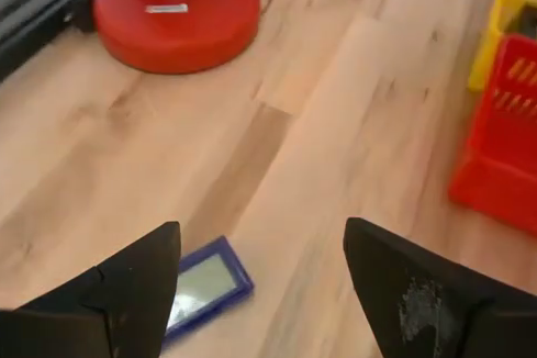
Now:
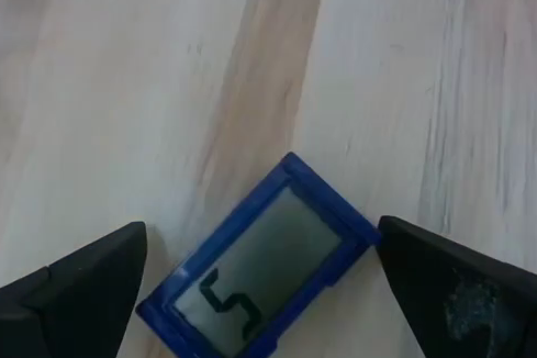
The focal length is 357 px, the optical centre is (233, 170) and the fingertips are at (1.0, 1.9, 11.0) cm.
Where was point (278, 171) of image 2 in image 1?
[213, 244]
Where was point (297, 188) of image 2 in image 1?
[221, 255]
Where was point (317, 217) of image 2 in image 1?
[228, 272]
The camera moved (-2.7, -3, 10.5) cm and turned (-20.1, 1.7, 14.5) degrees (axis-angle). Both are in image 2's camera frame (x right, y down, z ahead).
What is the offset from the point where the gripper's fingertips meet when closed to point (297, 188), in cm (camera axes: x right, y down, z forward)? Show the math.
Match in image 1: (221, 255)
Lens distortion: small
Corrected for the turn = (221, 255) rotated by (20.1, -1.7, -14.5) degrees = (216, 131)
Shift in x = 216 - 297 = -81 px
Pixels from centre = 216 - 233 = -17 px
Depth = (focal length · move right - pixels from centre · move ahead) / shift = (357 · (-2.7) - (-17) · 10.5) / (-81) = (-963.9 - (-178.5)) / (-81) = -785.4 / (-81) = 9.7 cm
Right of the camera = (x - centre x) · depth / focal length = (297 - 233) · 9.7 / 357 = 1.7 cm
Down from the camera = (y - centre y) · depth / focal length = (188 - 170) · 9.7 / 357 = 0.5 cm
From the fingertips = (right, down, depth) - fingertips = (1.7, 0.5, 9.7) - (1.0, 1.9, 11.0) = (0.7, -1.4, -1.3) cm
Between the fingers? maybe
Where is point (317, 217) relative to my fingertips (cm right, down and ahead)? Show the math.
Match in image 1: (228, 272)
Lens distortion: small
Corrected for the turn = (228, 272) rotated by (20.1, -1.7, -14.5) degrees = (227, 145)
Shift in x = 227 - 317 = -90 px
Pixels from centre = 227 - 233 = -6 px
Depth = (focal length · move right - pixels from centre · move ahead) / shift = (357 · (-2.7) - (-6) · 10.5) / (-90) = (-963.9 - (-63)) / (-90) = -900.9 / (-90) = 10.0 cm
Right of the camera = (x - centre x) · depth / focal length = (317 - 233) · 10.0 / 357 = 2.4 cm
Down from the camera = (y - centre y) · depth / focal length = (217 - 170) · 10.0 / 357 = 1.3 cm
From the fingertips = (right, down, depth) - fingertips = (2.4, 1.3, 10.0) - (1.0, 1.9, 11.0) = (1.4, -0.6, -1.0) cm
Between the fingers? yes
